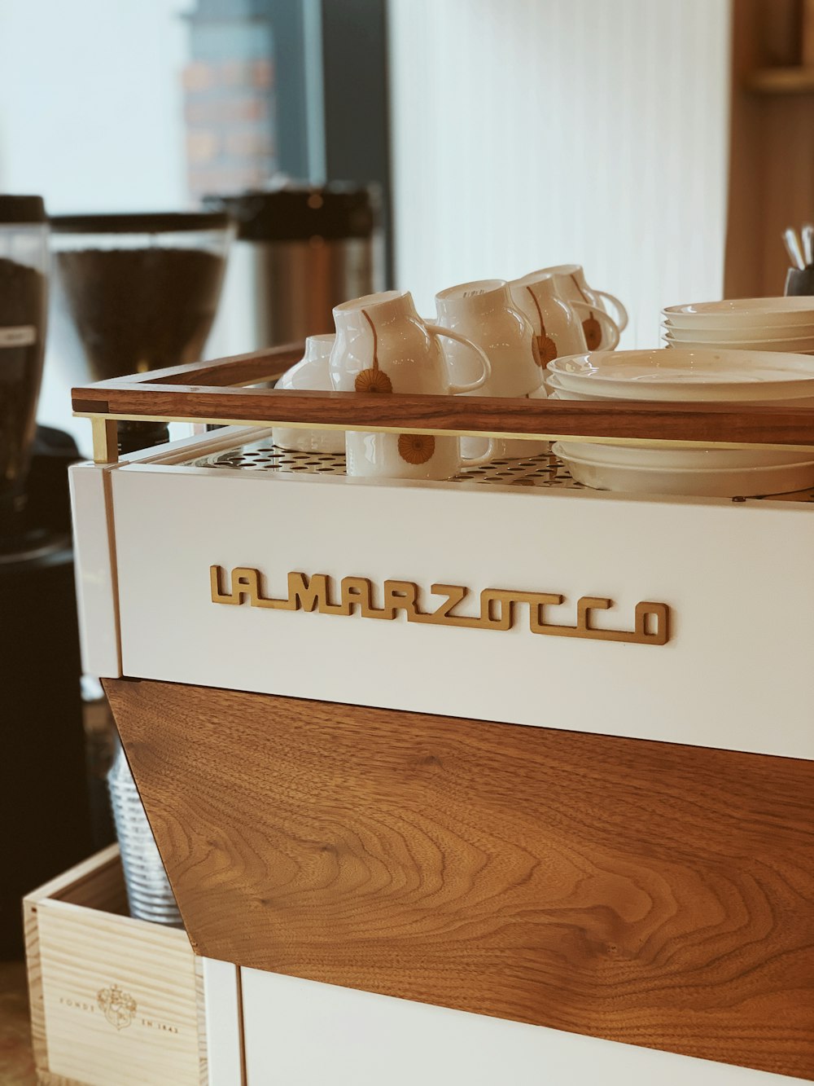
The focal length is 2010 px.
* **the gold la marzocco lettering seen at (441, 615) actual length:** 0.29 m
* **less depth (the stack of plastic cup seen at (140, 850) vs the gold la marzocco lettering seen at (441, 615)):** The gold la marzocco lettering
